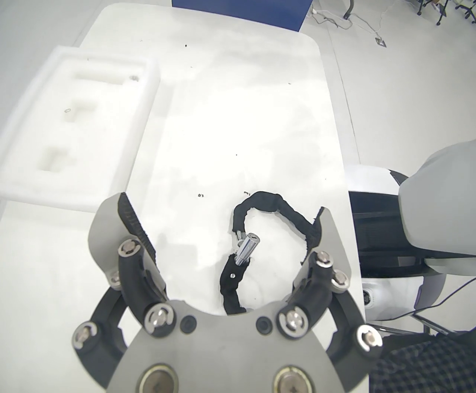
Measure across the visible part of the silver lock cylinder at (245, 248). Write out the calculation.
Actual size ~ 5.0 cm
Endpoints: (236, 264), (255, 234)
Apparent size = sqrt((255 - 236)**2 + (264 - 234)**2) = 36 px
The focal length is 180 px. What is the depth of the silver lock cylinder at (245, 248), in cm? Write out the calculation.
Depth = focal length * actual size / apparent size = 180 * 5.0 / 36 = 25.0 cm
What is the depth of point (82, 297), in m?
0.232
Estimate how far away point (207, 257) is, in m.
0.274
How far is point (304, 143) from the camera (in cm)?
37.1
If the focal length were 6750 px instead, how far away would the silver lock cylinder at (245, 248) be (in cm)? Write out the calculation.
Depth = focal length * actual size / apparent size = 6750 * 5.0 / 36 = 937.5 cm
